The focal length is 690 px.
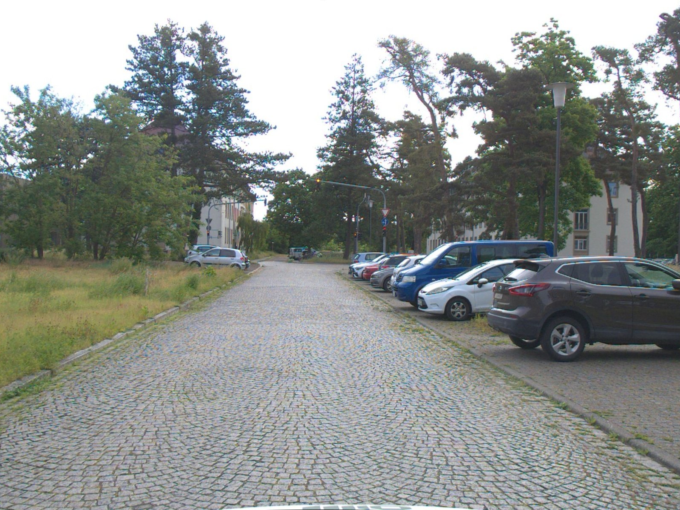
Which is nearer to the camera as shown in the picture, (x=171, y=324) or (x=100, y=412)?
(x=100, y=412)

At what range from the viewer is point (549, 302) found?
35.3 feet

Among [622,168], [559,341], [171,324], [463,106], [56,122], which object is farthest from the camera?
[622,168]

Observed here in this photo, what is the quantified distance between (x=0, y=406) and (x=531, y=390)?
6.03m

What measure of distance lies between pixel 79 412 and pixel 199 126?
53.7m

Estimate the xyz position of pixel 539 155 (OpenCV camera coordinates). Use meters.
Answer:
(12.16, -5.80, 42.21)

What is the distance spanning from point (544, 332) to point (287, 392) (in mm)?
5117

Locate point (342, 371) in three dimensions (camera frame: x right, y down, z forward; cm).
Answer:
(3, 142, 880)

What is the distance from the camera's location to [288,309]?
17.8 metres

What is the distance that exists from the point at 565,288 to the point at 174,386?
20.4 feet

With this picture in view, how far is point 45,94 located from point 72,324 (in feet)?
101

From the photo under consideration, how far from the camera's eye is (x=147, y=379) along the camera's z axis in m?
8.10

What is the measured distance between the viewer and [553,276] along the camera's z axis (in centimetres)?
1090

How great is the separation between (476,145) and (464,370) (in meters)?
37.8

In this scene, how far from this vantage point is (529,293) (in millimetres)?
10856

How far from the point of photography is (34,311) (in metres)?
14.6

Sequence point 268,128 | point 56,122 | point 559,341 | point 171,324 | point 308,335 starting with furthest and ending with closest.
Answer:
point 268,128 → point 56,122 → point 171,324 → point 308,335 → point 559,341

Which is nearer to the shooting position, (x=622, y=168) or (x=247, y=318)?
(x=247, y=318)

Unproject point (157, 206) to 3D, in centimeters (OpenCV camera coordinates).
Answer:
(-1075, -270, 3999)

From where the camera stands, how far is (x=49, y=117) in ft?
136

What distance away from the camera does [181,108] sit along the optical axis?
5896cm

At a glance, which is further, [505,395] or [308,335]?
[308,335]

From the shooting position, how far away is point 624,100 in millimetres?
66458
